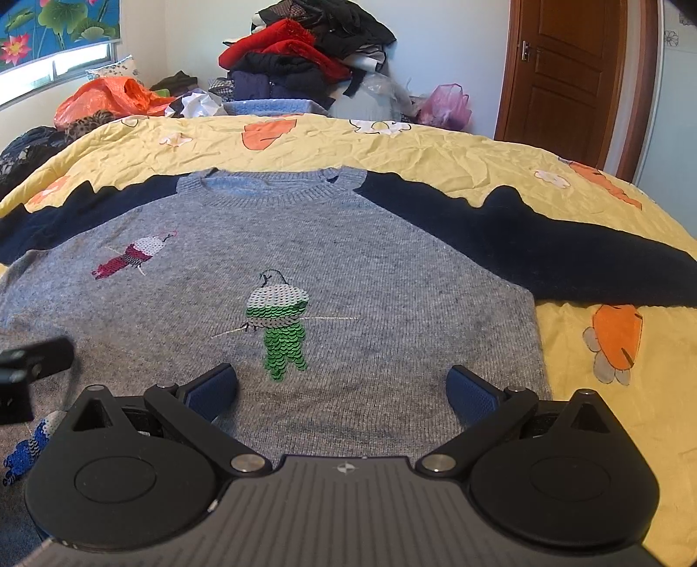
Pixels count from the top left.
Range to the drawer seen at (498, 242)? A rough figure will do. I don't see any drawer in this image.
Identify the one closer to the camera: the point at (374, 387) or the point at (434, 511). The nearer to the camera, of the point at (374, 387) and the point at (434, 511), is the point at (434, 511).
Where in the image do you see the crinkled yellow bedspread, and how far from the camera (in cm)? (435, 144), 43 cm
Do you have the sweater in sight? yep
